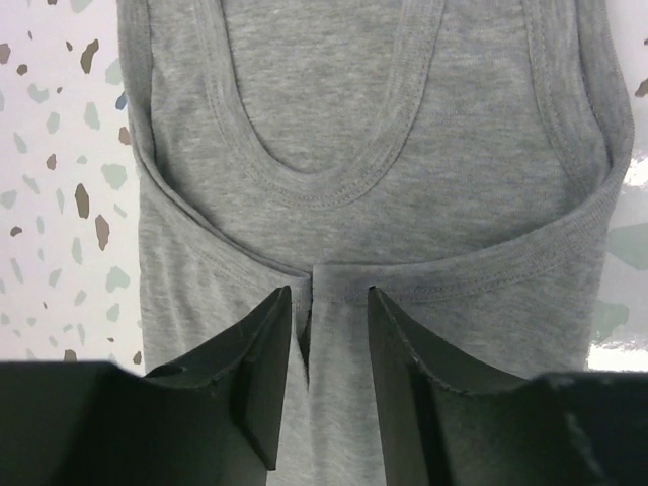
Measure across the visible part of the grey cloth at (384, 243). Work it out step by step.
True size ~ 21.4 cm
Opposite edges: (139, 243), (604, 243)
Size in the image = 604 - 139 = 465 px
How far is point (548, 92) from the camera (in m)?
0.13
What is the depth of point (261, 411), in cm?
9.1
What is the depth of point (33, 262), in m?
0.27
